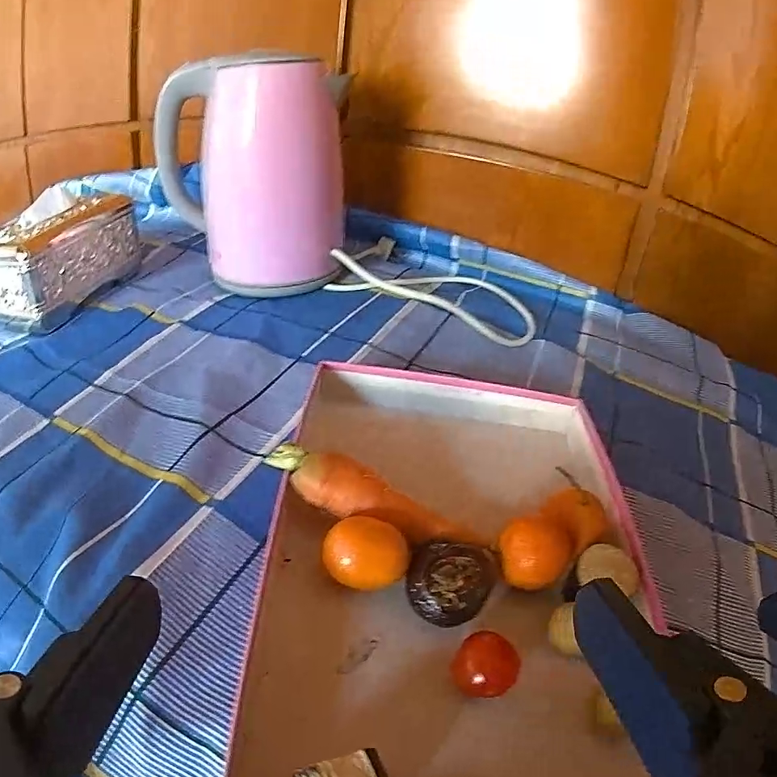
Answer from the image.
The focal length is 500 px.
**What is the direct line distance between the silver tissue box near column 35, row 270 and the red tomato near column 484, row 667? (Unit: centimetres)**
48.1 centimetres

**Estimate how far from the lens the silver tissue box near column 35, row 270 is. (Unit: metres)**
0.377 metres

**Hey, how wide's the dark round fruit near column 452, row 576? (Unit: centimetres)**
4.0 centimetres

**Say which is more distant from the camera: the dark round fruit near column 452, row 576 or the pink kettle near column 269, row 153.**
The pink kettle

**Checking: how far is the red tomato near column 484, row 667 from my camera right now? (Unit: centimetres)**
18.6 centimetres

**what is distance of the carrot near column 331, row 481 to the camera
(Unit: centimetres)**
23.8 centimetres

